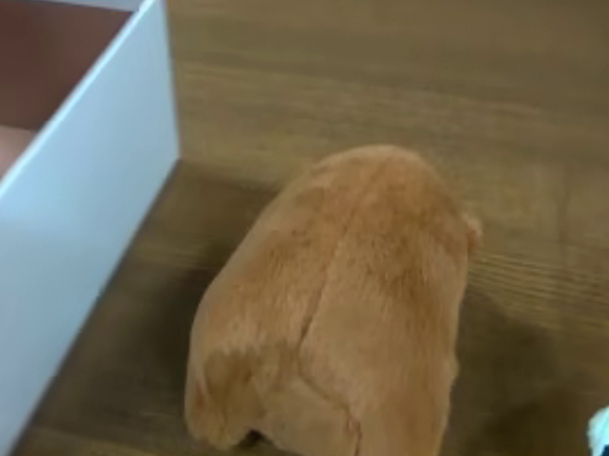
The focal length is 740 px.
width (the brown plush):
7 centimetres
